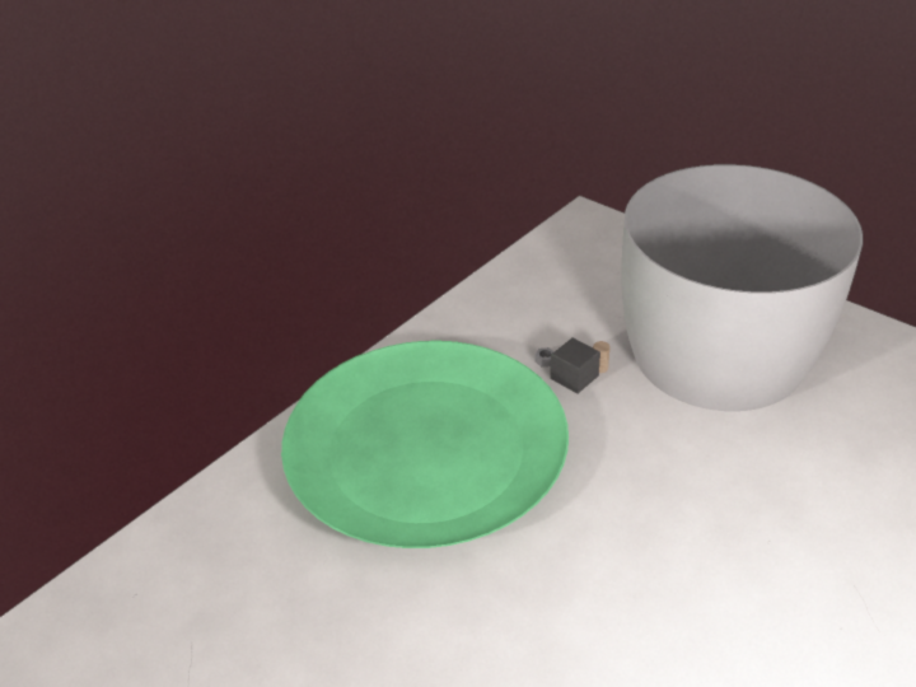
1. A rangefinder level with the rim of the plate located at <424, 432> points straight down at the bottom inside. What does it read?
2 centimetres
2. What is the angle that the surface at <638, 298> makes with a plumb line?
3°
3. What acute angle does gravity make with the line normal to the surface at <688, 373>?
80°
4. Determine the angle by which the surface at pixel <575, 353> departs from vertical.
90°
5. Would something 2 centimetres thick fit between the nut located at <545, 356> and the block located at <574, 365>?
no
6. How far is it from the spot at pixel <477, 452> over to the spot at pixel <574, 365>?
13 centimetres
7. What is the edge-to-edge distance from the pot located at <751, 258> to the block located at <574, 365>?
3 centimetres
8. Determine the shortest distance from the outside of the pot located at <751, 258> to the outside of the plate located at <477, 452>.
10 centimetres
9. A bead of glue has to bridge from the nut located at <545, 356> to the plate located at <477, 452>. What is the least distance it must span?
3 centimetres
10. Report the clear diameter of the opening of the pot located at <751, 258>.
22 centimetres
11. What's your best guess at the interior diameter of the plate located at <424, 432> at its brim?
27 centimetres
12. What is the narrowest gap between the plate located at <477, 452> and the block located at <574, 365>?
2 centimetres
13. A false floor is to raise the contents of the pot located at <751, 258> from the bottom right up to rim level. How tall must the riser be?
16 centimetres
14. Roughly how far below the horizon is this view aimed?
40°
